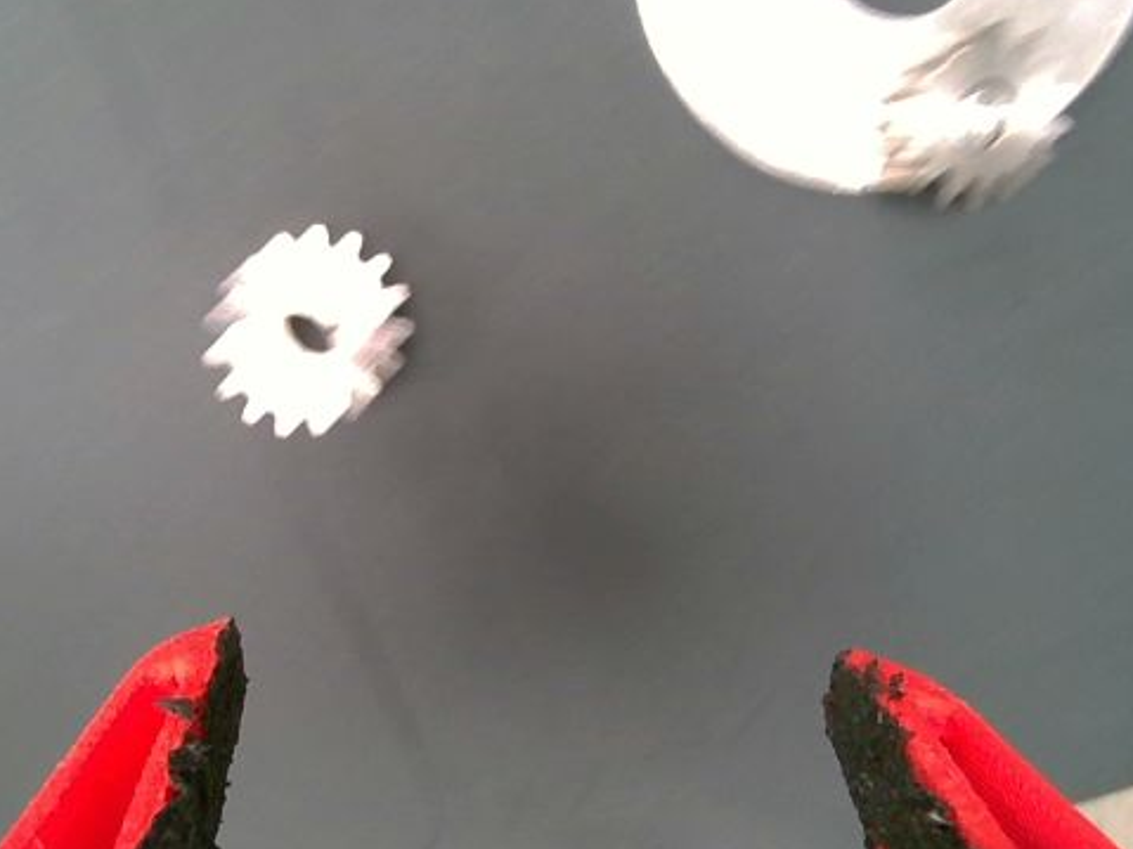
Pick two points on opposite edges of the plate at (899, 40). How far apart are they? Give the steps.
Actual size ≈ 13.1 cm
Endpoints: (646, 40), (1122, 40)
Size in the image = 1122 − 646 = 476 px
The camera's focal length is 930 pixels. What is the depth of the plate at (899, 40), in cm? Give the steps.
Distance = focal length × actual size / size in the image = 930 × 13.1 / 476 = 25.6 cm
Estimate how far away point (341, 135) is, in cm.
26.7
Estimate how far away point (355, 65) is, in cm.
26.2
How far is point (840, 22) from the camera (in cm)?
25.4
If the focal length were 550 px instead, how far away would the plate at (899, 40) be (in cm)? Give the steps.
Distance = focal length × actual size / size in the image = 550 × 13.1 / 476 = 15.1 cm
